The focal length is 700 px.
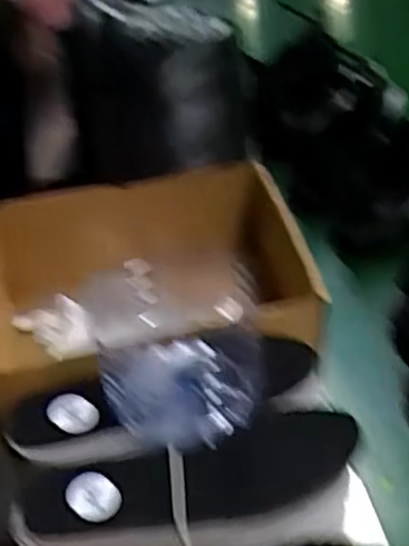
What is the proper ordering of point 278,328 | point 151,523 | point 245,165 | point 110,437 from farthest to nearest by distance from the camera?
point 245,165
point 278,328
point 110,437
point 151,523

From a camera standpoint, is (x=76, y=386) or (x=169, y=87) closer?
(x=76, y=386)

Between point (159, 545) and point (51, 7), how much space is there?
89.2cm

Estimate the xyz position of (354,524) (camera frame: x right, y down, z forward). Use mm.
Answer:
(106, 178, 481)

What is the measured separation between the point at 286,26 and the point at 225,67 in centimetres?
31.0

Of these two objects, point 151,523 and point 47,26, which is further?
point 47,26

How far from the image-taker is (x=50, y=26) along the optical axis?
1.13m

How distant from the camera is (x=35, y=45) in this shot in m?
1.12

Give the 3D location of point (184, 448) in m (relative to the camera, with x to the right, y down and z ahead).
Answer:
(-0.013, 0.112, 0.443)

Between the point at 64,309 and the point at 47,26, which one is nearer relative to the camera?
the point at 64,309

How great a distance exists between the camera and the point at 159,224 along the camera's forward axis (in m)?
0.66

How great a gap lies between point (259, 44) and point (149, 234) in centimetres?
41.1

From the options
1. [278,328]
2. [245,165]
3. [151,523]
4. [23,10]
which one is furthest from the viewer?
[23,10]

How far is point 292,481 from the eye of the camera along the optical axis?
0.42 meters

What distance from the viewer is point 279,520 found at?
416mm

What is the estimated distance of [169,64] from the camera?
666 mm

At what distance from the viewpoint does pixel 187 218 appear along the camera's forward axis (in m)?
0.67

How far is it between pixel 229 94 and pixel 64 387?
35.2 cm

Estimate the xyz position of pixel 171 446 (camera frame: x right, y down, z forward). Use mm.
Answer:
(-21, 110, 442)

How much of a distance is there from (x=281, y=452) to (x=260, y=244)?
0.913ft

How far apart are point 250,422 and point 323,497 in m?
0.07

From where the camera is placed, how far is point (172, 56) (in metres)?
0.66

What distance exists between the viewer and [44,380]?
489 millimetres
